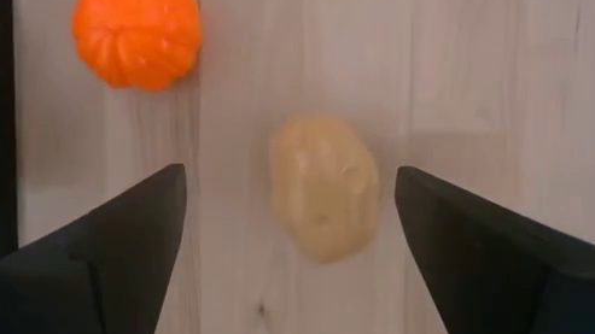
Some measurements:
How far do you reckon the orange pumpkin at (136, 25) is from the tan potato at (325, 185)?
9.4 centimetres
Ignore everything else; how wide is the tan potato?
4.3 centimetres
